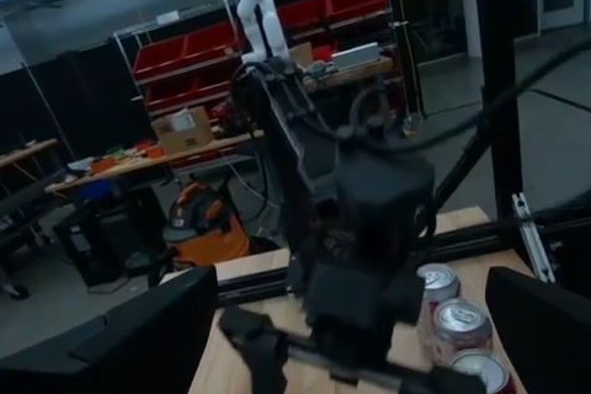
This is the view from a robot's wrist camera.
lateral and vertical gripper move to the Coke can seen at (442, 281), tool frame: right 14 centimeters, down 19 centimeters
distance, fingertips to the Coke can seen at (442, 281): 41 centimeters
